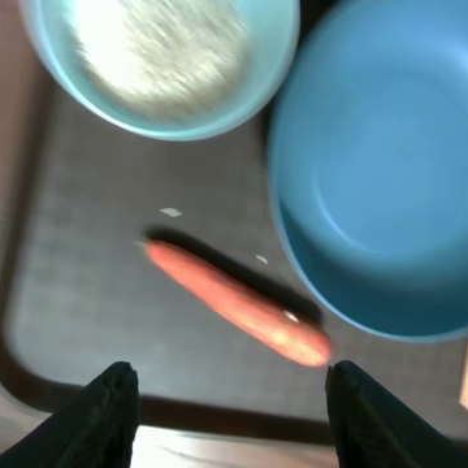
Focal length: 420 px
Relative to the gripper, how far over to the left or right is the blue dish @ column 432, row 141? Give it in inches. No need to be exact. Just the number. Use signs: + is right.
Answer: 5
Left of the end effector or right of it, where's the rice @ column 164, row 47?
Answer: left
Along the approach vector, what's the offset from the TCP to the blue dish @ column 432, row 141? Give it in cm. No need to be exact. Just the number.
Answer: 20
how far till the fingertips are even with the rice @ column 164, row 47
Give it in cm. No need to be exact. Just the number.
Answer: 17
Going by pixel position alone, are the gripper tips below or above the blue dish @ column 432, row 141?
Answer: below
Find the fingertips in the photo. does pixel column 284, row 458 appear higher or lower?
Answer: lower
